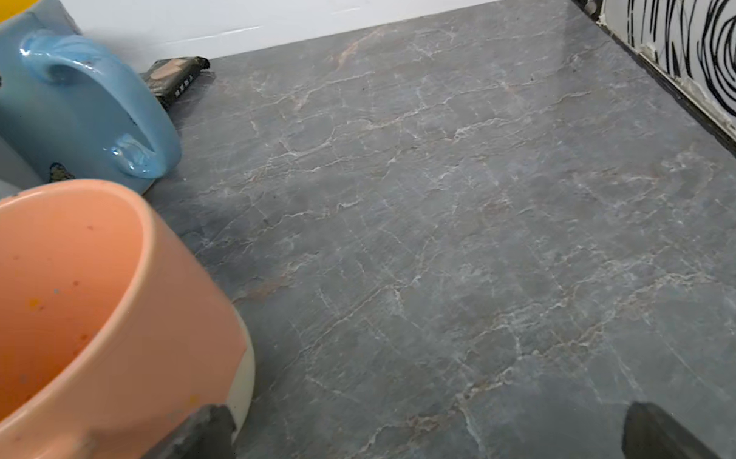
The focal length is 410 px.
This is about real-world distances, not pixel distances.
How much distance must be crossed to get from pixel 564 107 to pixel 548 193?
0.081 metres

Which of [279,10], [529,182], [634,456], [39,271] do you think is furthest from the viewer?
[279,10]

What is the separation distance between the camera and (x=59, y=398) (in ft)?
0.374

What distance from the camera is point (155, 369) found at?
0.134 m

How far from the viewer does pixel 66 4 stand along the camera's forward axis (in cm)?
42.5

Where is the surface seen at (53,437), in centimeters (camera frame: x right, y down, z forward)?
(-7.5, 4.7, 11.8)

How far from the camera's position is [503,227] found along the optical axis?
0.221m

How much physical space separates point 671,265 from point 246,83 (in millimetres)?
347

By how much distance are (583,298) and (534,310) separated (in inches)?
0.97

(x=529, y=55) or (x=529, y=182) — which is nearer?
(x=529, y=182)

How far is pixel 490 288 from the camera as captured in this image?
20.2 cm

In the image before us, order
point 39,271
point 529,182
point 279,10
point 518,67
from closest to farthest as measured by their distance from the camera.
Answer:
point 39,271, point 529,182, point 518,67, point 279,10

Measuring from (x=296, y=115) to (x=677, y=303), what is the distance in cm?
27.8

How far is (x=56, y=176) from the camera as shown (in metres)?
0.259

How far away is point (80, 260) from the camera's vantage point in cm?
17.8

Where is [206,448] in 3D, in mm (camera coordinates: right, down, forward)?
(-31, 41, 93)

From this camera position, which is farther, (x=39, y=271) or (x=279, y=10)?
(x=279, y=10)

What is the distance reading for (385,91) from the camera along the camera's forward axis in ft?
1.067

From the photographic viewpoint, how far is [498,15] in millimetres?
365

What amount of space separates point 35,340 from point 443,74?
0.934 ft

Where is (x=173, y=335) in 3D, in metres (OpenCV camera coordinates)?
(-0.058, 0.029, 0.139)

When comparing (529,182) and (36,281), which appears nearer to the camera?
(36,281)

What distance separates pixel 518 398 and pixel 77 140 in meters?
0.265
